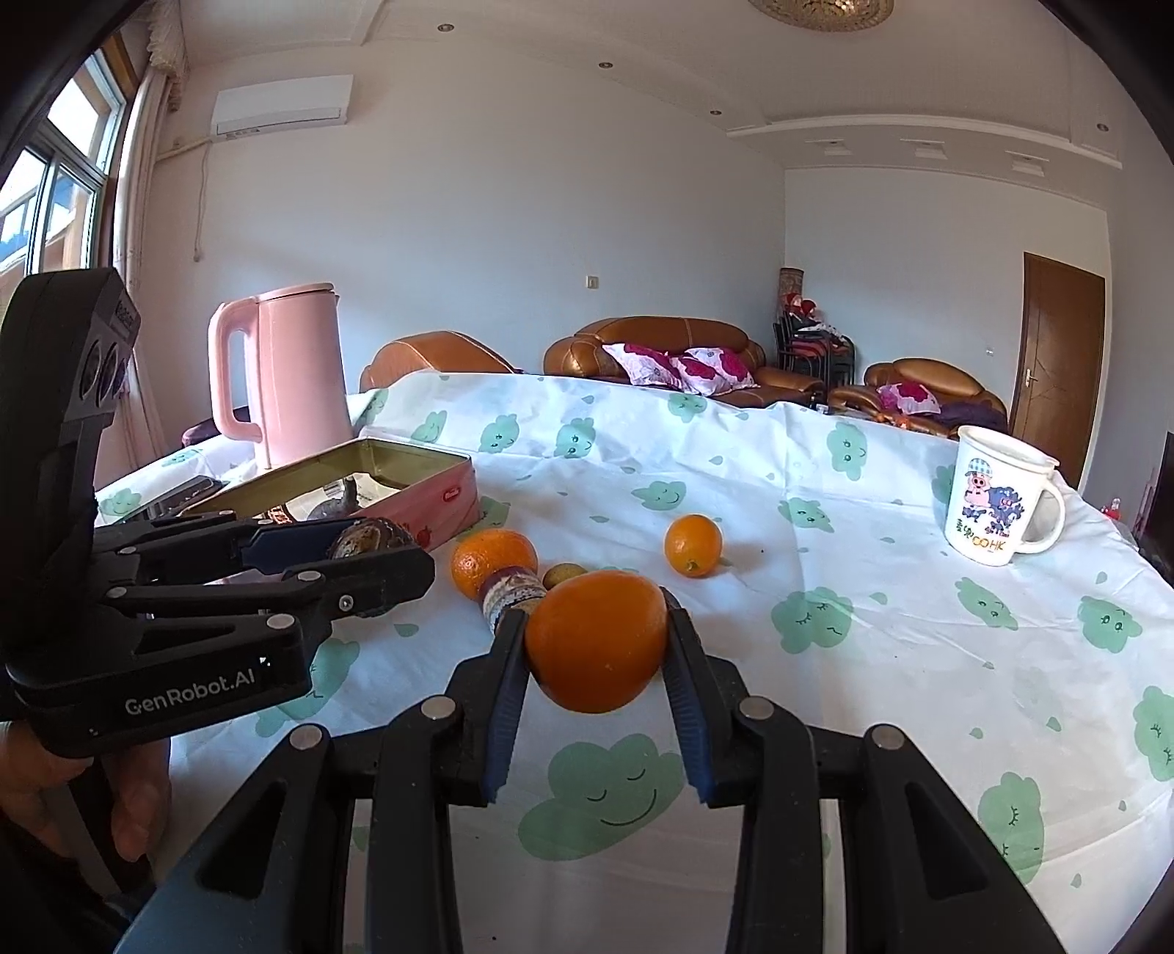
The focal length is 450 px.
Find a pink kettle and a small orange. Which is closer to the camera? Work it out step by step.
Pink kettle: pixel (299, 412), depth ≈ 43.7 cm
Small orange: pixel (486, 551), depth ≈ 22.8 cm
Comparison: 22.8 < 43.7
Closer: small orange
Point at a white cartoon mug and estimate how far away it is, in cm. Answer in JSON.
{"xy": [976, 514], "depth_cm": 26.4}
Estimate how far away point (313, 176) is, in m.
1.580
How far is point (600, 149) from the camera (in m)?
2.488
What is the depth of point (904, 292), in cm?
307.9
